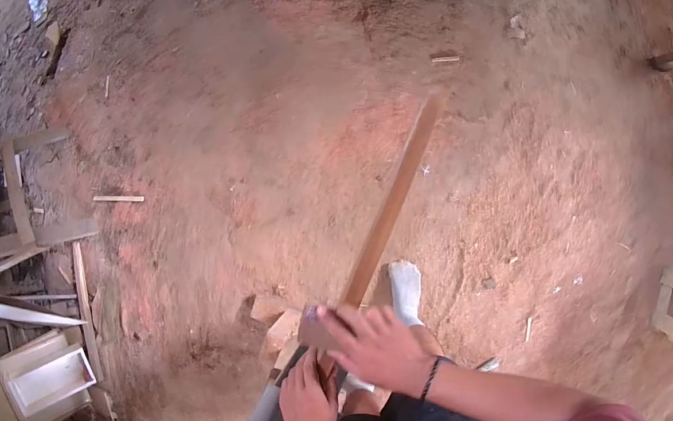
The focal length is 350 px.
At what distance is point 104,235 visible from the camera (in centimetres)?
138.3

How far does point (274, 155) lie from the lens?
1.273 meters

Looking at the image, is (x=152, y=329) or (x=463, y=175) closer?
(x=463, y=175)

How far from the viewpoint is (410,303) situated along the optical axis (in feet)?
4.043

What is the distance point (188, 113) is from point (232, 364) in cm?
106.3

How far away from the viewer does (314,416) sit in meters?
0.462

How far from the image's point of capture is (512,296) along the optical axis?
1224 millimetres

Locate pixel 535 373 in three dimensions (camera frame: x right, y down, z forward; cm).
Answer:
(86.4, 68.7, 123.2)

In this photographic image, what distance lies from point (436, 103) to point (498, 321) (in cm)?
109.2

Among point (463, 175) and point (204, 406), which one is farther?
point (204, 406)

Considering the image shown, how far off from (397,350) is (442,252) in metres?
0.883

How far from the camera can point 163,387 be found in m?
1.420

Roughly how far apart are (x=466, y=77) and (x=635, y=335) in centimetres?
139.3

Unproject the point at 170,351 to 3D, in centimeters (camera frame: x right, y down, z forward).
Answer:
(-77.0, 62.2, 139.4)

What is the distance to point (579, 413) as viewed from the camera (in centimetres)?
29.4

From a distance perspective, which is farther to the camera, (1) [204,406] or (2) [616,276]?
(1) [204,406]

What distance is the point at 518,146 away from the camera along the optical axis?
1.181 m

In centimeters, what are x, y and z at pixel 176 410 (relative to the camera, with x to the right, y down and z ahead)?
(-81.9, 96.7, 142.3)

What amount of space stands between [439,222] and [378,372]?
89.4 cm

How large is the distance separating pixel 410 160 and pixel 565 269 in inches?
44.04

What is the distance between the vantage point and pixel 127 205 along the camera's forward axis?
4.451 ft
